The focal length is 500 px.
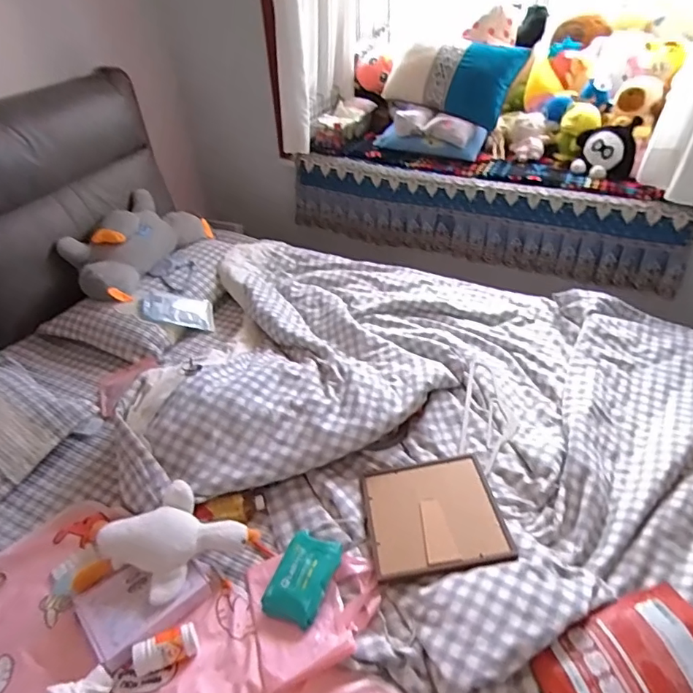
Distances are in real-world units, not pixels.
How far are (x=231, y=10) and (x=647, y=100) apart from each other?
1600mm

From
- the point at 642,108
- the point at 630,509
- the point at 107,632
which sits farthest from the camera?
the point at 642,108

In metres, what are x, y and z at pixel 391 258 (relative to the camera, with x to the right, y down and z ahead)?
(0.206, -0.398, 2.255)

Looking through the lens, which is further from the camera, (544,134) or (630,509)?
(544,134)

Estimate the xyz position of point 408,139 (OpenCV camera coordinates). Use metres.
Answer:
(0.256, -0.856, 2.051)

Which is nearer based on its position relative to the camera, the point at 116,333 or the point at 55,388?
the point at 55,388

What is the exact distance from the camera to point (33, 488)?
121.1 cm

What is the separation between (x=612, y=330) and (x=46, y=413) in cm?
159.0

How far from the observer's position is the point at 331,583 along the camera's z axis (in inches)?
38.47

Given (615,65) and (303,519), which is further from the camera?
(615,65)

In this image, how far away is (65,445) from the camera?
127.0cm

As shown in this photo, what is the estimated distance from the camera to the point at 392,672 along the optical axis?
843 millimetres

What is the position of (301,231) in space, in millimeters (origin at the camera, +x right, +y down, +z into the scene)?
(-224, -570, 2453)

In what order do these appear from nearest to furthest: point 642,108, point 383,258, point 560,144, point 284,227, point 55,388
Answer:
1. point 55,388
2. point 642,108
3. point 560,144
4. point 383,258
5. point 284,227

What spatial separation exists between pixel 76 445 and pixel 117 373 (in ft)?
0.89

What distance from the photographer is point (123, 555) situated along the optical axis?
3.244 feet

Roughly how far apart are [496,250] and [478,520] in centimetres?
128.5

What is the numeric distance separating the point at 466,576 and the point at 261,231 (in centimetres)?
203.2

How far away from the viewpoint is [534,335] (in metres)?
1.55

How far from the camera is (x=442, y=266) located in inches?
85.06

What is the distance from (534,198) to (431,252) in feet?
1.57

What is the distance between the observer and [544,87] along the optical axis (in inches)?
81.97

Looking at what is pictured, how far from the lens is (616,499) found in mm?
1091
